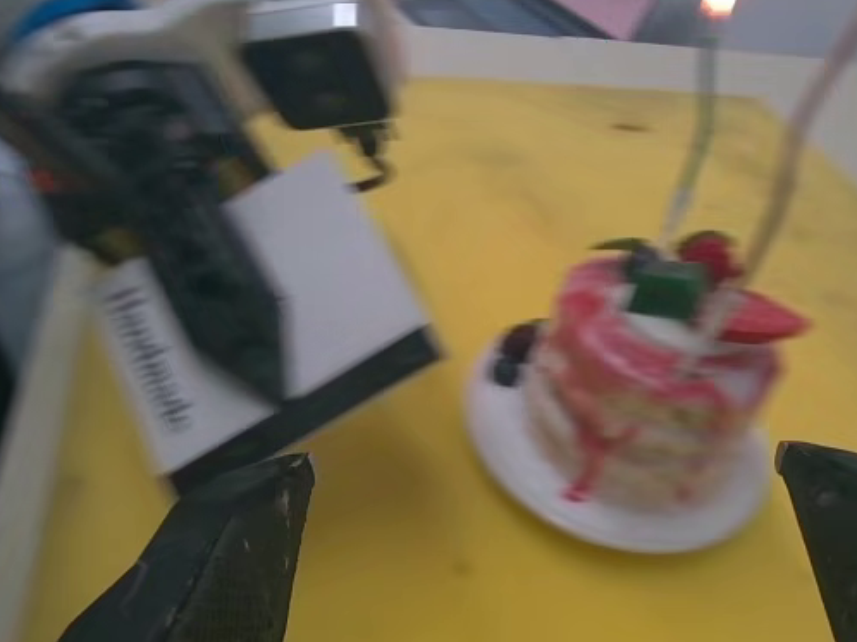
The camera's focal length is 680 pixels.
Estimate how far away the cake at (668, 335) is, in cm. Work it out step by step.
True size ≈ 9.7 cm
Edges: (582, 499), (718, 240)
Size in pixels = √((718 − 582)² + (499 − 240)²) = 293 px
Distance = focal length × true size / size in pixels = 680 × 9.7 / 293 = 22.5 cm
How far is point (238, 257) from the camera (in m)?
0.177
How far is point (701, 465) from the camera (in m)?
0.218
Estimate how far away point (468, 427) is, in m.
0.265
